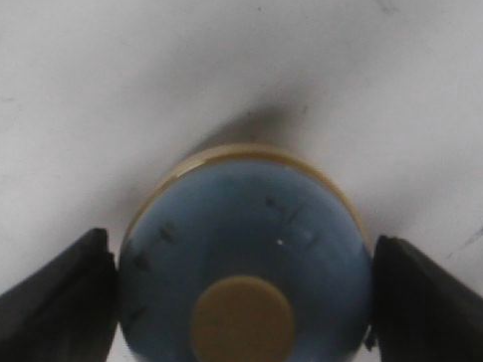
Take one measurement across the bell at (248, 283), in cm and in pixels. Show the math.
True size ~ 5.5 cm
Endpoints: (144, 202), (347, 361)
Size in pixels = sqrt((347 - 144)**2 + (361 - 202)**2) = 258 px
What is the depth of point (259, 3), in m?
0.156
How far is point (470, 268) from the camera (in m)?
0.164
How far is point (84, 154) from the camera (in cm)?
15.6
